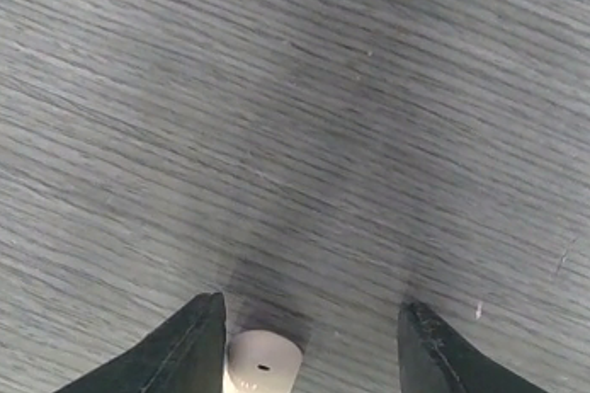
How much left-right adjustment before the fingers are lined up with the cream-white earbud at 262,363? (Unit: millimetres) 11 millimetres to the left.
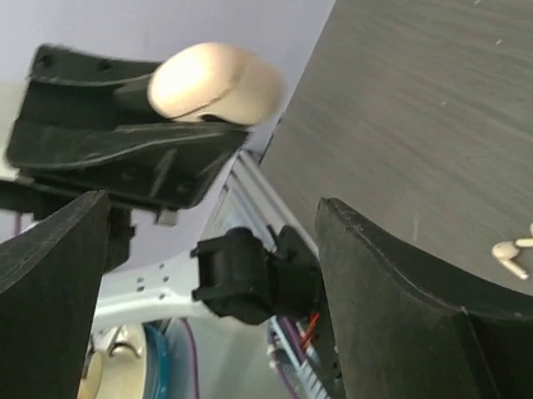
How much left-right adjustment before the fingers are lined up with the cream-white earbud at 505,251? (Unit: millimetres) 222 millimetres to the right.
